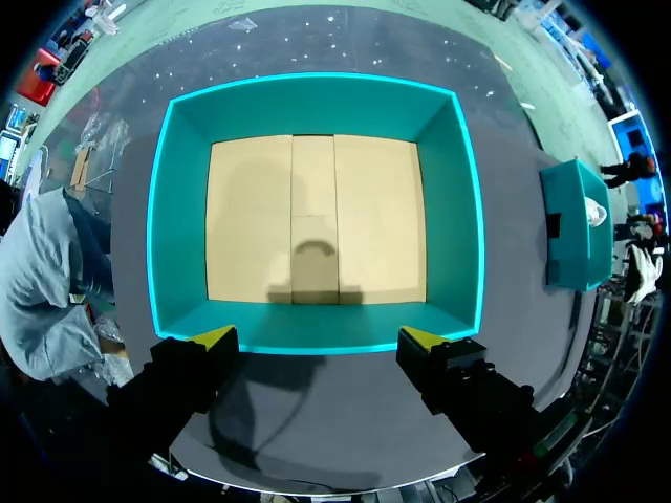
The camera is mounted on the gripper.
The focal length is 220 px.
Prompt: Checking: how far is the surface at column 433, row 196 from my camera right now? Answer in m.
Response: 0.299

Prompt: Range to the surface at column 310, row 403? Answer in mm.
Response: 333

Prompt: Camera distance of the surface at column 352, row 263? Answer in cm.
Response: 32.6

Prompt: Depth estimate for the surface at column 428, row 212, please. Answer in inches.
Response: 12.5

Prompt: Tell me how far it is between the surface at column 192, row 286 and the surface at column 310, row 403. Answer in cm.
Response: 28.6

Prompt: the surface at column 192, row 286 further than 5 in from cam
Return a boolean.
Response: true

